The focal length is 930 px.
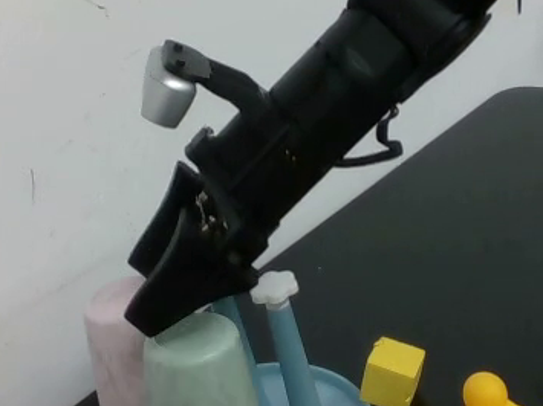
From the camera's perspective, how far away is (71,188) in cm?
76.1

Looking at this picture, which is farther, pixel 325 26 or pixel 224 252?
pixel 325 26

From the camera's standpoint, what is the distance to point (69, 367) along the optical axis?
0.790 m

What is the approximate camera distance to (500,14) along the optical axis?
47.66 inches

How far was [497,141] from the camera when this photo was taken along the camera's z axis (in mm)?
1095

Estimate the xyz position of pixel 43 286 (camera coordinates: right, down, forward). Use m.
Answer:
(-0.185, 0.068, 0.758)

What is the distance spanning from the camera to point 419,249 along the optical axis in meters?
0.887

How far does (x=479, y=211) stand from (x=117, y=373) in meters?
0.483

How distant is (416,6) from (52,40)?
355 millimetres

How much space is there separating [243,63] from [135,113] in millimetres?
135

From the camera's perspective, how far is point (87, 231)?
2.562 ft

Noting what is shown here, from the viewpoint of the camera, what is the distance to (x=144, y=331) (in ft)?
1.764

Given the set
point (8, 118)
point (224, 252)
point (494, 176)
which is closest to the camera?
point (224, 252)

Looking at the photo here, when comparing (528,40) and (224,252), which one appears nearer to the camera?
(224,252)

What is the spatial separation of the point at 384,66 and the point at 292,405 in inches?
10.38

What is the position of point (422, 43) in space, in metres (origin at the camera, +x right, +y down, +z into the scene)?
(0.077, -0.082, 0.474)

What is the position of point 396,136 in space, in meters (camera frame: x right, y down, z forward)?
(0.148, -0.078, 1.091)

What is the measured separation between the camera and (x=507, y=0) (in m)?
1.218

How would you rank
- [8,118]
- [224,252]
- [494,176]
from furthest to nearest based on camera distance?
[494,176], [8,118], [224,252]

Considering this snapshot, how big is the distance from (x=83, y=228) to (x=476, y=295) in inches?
13.21

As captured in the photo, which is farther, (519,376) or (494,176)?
(494,176)

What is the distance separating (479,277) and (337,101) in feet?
1.239

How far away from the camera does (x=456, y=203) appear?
3.163 feet
